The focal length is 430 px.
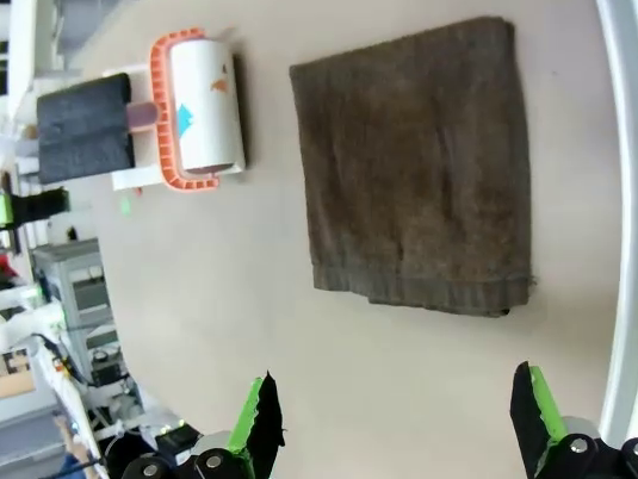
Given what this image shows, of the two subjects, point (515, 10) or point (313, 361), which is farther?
point (313, 361)

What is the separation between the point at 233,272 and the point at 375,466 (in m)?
0.220

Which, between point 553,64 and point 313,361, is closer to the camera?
point 553,64

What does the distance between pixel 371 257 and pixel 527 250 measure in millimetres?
98

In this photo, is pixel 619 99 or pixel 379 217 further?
pixel 379 217

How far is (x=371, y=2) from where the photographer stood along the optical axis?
249 millimetres

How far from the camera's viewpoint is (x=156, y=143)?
32.6cm

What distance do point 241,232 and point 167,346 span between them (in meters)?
0.274

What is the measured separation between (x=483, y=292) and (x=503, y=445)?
0.106 metres

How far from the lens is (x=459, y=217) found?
228mm

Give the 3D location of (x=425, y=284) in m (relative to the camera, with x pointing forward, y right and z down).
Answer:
(0.249, 0.062, 0.026)

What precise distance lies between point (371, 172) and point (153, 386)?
56.7cm

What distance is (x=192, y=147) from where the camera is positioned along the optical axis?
31.8 centimetres

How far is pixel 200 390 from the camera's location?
20.44 inches

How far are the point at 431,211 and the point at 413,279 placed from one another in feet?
0.140

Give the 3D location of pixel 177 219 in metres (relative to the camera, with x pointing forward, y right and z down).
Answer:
(0.472, -0.159, -0.023)

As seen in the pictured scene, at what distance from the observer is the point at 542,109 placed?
193 mm

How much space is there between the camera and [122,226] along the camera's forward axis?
0.606 meters

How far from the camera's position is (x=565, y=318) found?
20.3 cm

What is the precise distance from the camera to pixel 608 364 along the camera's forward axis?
0.187 metres

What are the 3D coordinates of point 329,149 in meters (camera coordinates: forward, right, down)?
(0.284, 0.007, -0.060)

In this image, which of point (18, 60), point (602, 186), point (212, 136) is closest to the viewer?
point (602, 186)

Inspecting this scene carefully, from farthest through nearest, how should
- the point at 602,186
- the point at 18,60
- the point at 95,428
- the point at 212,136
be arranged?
the point at 95,428 → the point at 18,60 → the point at 212,136 → the point at 602,186
